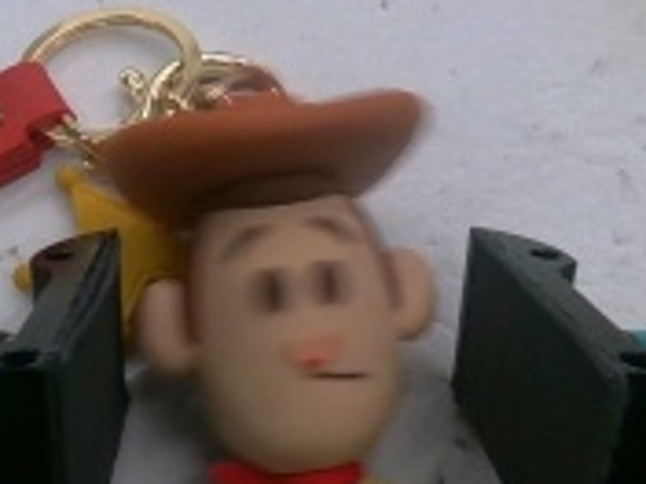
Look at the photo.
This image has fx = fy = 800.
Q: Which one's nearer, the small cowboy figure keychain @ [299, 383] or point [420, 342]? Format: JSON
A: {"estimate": "small cowboy figure keychain @ [299, 383]"}
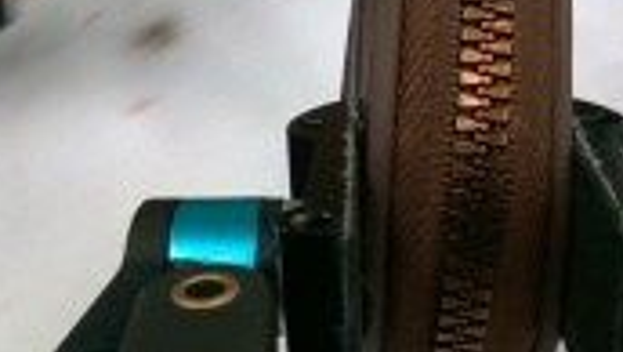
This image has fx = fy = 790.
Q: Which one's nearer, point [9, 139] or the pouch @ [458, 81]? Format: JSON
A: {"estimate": "pouch @ [458, 81]"}
